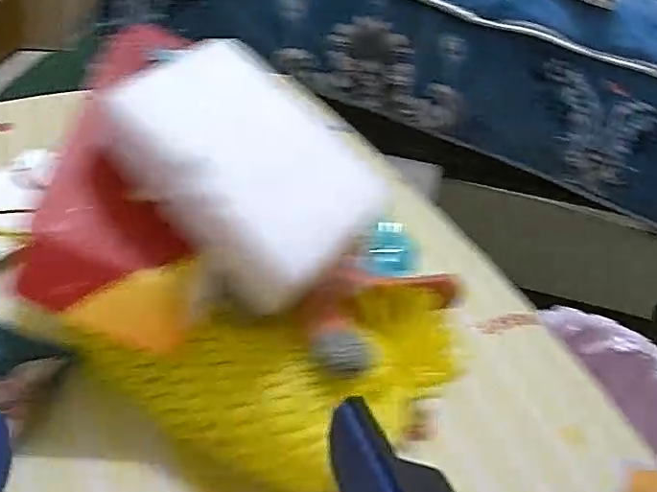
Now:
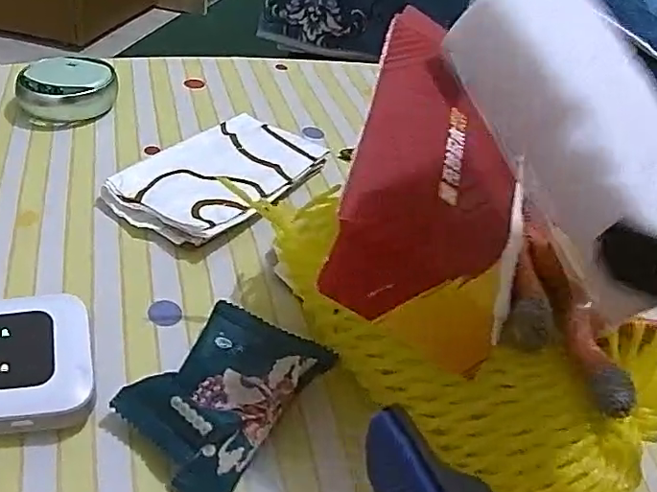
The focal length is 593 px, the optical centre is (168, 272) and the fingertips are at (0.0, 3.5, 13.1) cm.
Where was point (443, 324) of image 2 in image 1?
[136, 312]
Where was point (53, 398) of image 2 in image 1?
out of view
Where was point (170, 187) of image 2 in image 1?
out of view
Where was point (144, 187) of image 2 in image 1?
out of view
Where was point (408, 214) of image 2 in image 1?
[90, 223]
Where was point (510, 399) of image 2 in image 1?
[231, 373]
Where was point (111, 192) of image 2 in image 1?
out of view
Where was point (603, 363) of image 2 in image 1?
[327, 327]
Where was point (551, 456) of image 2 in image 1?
[277, 423]
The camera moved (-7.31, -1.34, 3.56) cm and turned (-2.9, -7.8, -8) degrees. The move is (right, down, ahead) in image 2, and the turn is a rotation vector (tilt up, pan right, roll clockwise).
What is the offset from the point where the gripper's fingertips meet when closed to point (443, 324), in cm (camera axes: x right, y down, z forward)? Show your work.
Same point in image 1: (136, 312)
Lens distortion: too large to triangulate
Depth by eye ≈ 18.1 cm
Right of the camera ≈ 9.1 cm
Down from the camera ≈ 1.7 cm
From the fingertips = (right, down, depth) − fingertips = (9.1, 1.7, 18.1) − (0.0, 3.5, 13.1) = (9.1, -1.8, 5.0) cm
Would the fingertips close on that exact spot? no
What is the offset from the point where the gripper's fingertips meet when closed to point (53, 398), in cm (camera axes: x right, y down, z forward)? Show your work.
Same point in image 1: out of view, so can't triangulate
Depth by eye ≈ 20.7 cm
Right of the camera = (x − centre x) × depth ÷ focal length = (53 − 168) × 20.7 ÷ 593 = -4.0 cm
Down from the camera = (y − centre y) × depth ÷ focal length = (398 − 272) × 20.7 ÷ 593 = 4.4 cm
From the fingertips = (right, down, depth) − fingertips = (-4.0, 4.4, 20.7) − (0.0, 3.5, 13.1) = (-4.0, 0.9, 7.6) cm
Would the fingertips close on that exact spot? no
